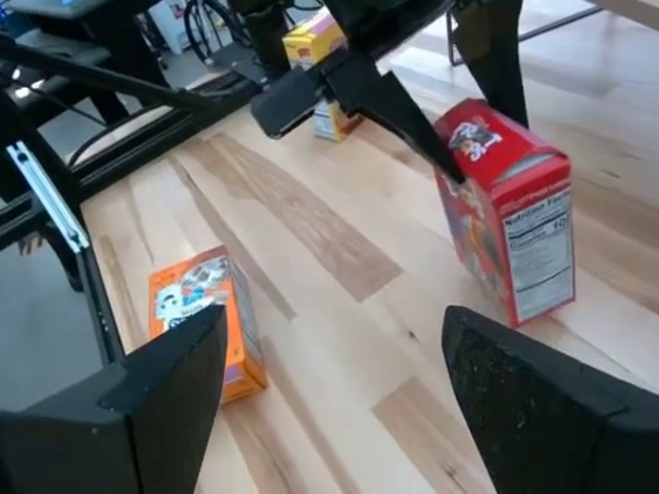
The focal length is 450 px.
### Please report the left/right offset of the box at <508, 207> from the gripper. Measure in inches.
3.5 right

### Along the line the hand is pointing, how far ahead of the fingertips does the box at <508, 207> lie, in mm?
108

